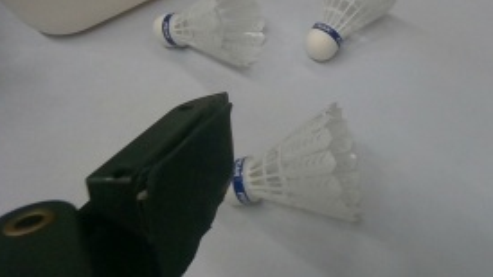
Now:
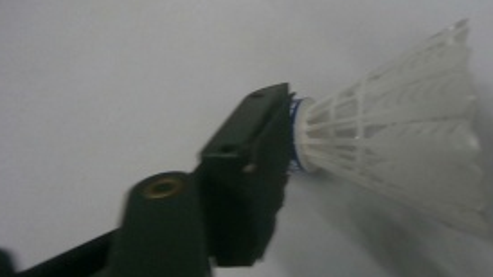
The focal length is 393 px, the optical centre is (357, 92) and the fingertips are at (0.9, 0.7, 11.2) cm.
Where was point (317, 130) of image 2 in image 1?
[255, 172]
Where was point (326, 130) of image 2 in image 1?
[261, 171]
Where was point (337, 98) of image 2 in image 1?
[266, 152]
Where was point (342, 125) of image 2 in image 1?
[270, 166]
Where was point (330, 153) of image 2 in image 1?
[264, 185]
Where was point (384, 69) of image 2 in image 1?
[292, 133]
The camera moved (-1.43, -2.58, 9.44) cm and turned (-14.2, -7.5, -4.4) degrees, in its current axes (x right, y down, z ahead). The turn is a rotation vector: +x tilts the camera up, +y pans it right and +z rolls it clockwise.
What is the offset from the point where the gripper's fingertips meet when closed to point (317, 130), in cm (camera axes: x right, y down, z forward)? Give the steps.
Match in image 1: (255, 172)
Lens distortion: small
With the camera's turn undone = (255, 172) rotated by (14.2, 7.5, 4.4) degrees = (308, 67)
Disparity in y = 67 - 130 = -63 px
Pixels from centre = 67 - 92 = -25 px
Depth = (focal length * move down - pixels from centre * move ahead) / disparity = (393 * (-2.58) - (-25) * 9.44) / (-63) = (-1013.94 - (-236)) / (-63) = -777.94 / (-63) = 12.3 cm
Right of the camera = (x - centre x) * depth / focal length = (317 - 357) * 12.3 / 393 = -1.3 cm
Down from the camera = (y - centre y) * depth / focal length = (130 - 92) * 12.3 / 393 = 1.2 cm
Offset = (right, down, depth) - fingertips = (-1.3, 1.2, 12.3) - (0.9, 0.7, 11.2) = (-2.2, 0.5, 1.1) cm
Is that point where the fingertips would close? maybe
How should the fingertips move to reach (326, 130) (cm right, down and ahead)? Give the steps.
Match in image 1: (261, 171)
Lens distortion: small
With the camera's turn undone = (261, 171) rotated by (14.2, 7.5, 4.4) degrees = (314, 66)
Disparity in y = 66 - 130 = -64 px
Pixels from centre = 66 - 92 = -26 px
Depth = (focal length * move down - pixels from centre * move ahead) / disparity = (393 * (-2.58) - (-26) * 9.44) / (-64) = (-1013.94 - (-245.44)) / (-64) = -768.5 / (-64) = 12.0 cm
Right of the camera = (x - centre x) * depth / focal length = (326 - 357) * 12.0 / 393 = -0.9 cm
Down from the camera = (y - centre y) * depth / focal length = (130 - 92) * 12.0 / 393 = 1.2 cm
Offset = (right, down, depth) - fingertips = (-0.9, 1.2, 12.0) - (0.9, 0.7, 11.2) = (-1.8, 0.5, 0.8) cm
Is that point where the fingertips would close? maybe
